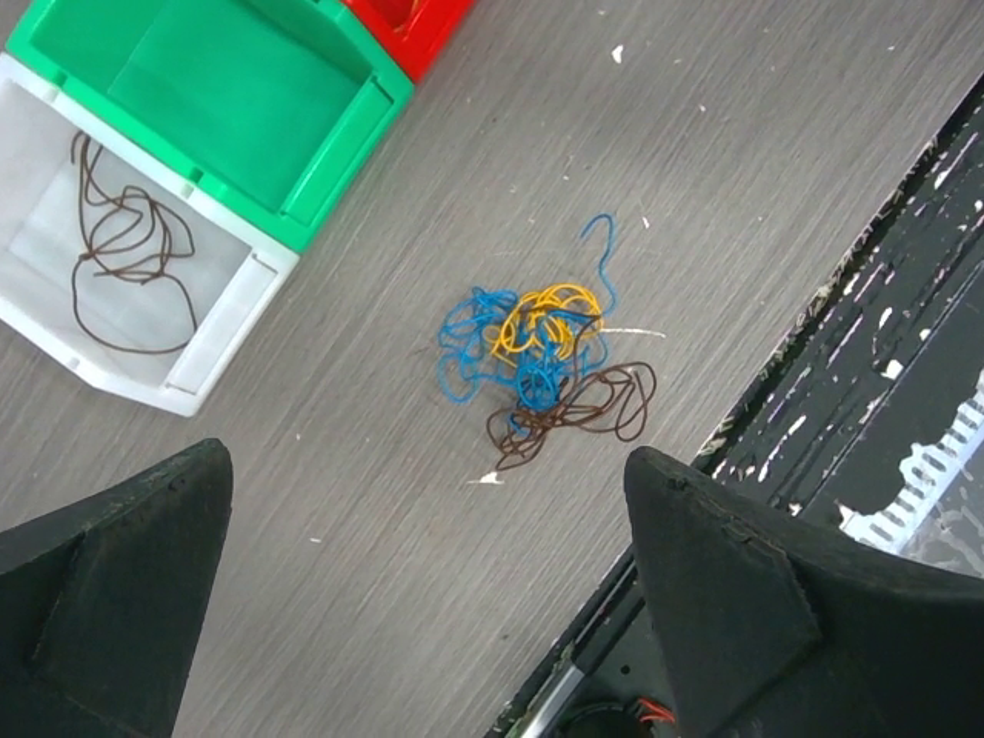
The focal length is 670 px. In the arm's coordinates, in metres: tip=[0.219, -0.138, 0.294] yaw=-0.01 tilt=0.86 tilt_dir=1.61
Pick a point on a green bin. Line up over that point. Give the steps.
Green bin: pixel (252, 88)
Spot straight below the gripper: (455, 393)
Error right in the image ≈ -0.128 m
Error up in the image ≈ 0.194 m
Image right, in the arm's axes = (cos(yaw), sin(yaw)) = (cos(-0.01), sin(-0.01)) = (1.000, -0.010)
Image up, in the arm's axes = (-sin(yaw), cos(yaw)) = (0.010, 1.000)
Move = error right × image right + error up × image up = -0.128 × (1.000, -0.010) + 0.194 × (0.010, 1.000) = (-0.126, 0.195) m
New position = tip + move = (0.219, -0.138) + (-0.126, 0.195) = (0.093, 0.057) m
Length of the move = √((-0.126)² + 0.195²) = 0.232 m
Lined up to begin with (within 0.02 m)? 0.232 ≥ 0.02, so no
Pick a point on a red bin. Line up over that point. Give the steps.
Red bin: pixel (415, 42)
Spot straight below the gripper: (455, 393)
Error right in the image ≈ -0.021 m
Error up in the image ≈ 0.202 m
Image right, in the arm's axes = (cos(yaw), sin(yaw)) = (cos(-0.01), sin(-0.01)) = (1.000, -0.010)
Image up, in the arm's axes = (-sin(yaw), cos(yaw)) = (0.010, 1.000)
Move = error right × image right + error up × image up = -0.021 × (1.000, -0.010) + 0.202 × (0.010, 1.000) = (-0.019, 0.202) m
New position = tip + move = (0.219, -0.138) + (-0.019, 0.202) = (0.200, 0.064) m
Length of the move = √((-0.019)² + 0.202²) = 0.203 m
Lined up to begin with (within 0.02 m)? 0.203 ≥ 0.02, so no
